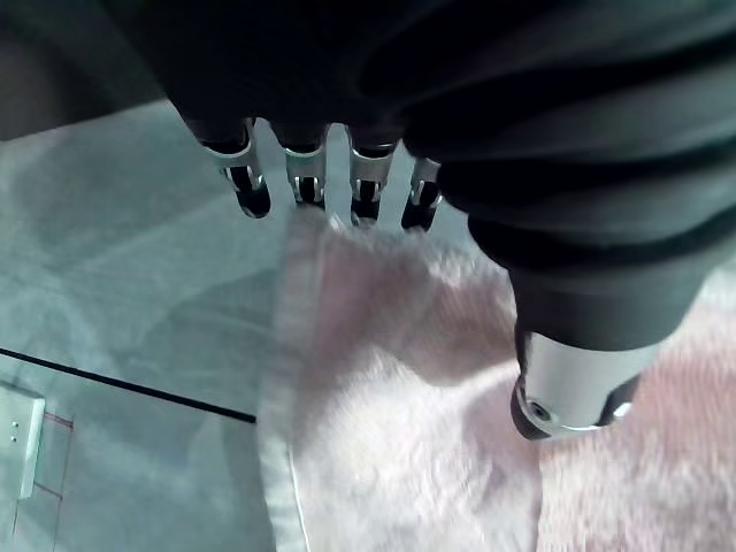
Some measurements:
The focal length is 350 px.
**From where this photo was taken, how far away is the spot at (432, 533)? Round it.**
about 6 in

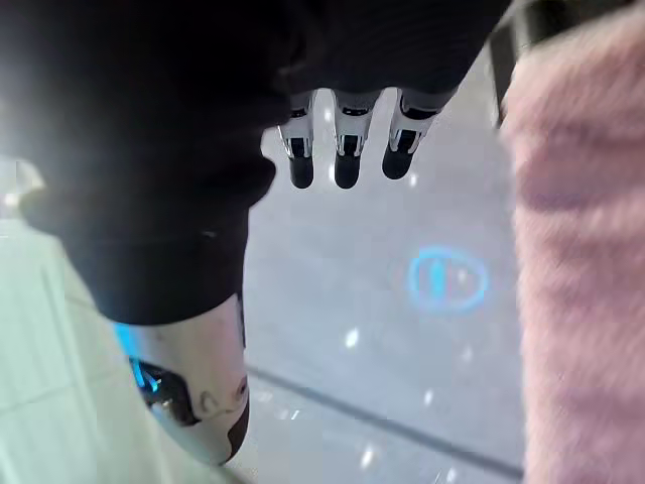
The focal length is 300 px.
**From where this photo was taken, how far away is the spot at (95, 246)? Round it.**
about 2 in

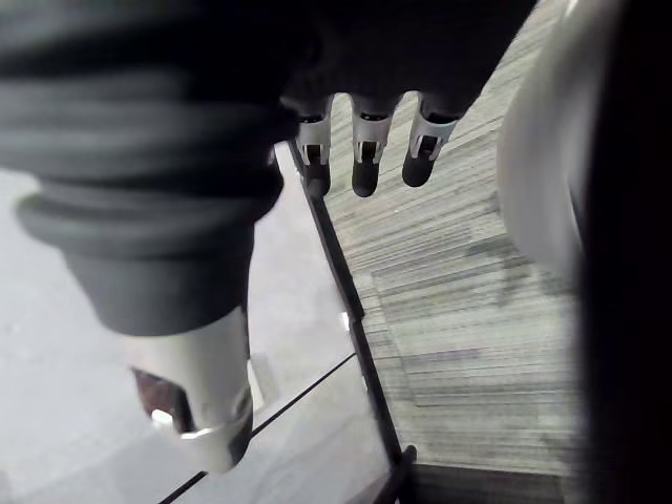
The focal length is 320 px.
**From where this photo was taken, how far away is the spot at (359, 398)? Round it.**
about 27 in

